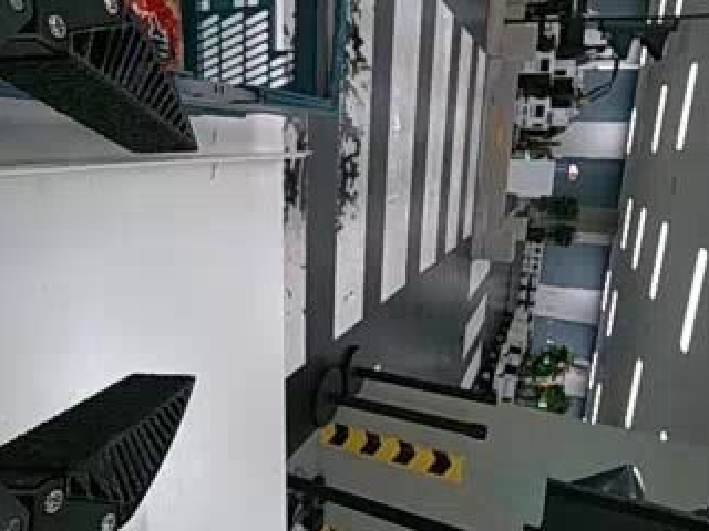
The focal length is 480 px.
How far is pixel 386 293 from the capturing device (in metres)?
3.451

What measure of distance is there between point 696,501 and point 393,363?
2.099m

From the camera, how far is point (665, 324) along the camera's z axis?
667.1 centimetres

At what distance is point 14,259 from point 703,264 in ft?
21.406

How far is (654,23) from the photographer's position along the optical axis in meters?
5.143

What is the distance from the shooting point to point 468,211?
599.3 centimetres

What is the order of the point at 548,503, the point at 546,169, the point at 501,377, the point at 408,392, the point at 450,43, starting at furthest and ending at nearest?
the point at 501,377 > the point at 546,169 > the point at 450,43 > the point at 408,392 > the point at 548,503

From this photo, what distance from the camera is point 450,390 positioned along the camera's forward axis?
2.784m

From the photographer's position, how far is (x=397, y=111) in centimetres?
319.2

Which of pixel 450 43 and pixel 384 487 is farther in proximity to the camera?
pixel 450 43

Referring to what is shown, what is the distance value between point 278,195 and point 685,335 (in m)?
6.406

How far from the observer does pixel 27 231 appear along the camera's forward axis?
0.348 meters

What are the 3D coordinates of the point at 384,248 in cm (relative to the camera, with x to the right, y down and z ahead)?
(20.6, -11.4, 329.8)

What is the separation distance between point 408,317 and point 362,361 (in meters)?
0.990

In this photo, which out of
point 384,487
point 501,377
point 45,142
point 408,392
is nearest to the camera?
point 45,142

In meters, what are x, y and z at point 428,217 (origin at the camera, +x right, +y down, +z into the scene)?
(0.658, -0.423, 4.254)

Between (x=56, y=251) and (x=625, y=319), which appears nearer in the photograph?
(x=56, y=251)

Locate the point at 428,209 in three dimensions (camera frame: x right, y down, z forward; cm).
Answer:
(65.2, -49.6, 421.0)

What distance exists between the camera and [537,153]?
28.942 ft

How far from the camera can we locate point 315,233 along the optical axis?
2.365m

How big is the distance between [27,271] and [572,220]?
13.696 metres

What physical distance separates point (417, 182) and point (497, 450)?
2103 millimetres

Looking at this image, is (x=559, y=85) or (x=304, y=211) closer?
(x=304, y=211)
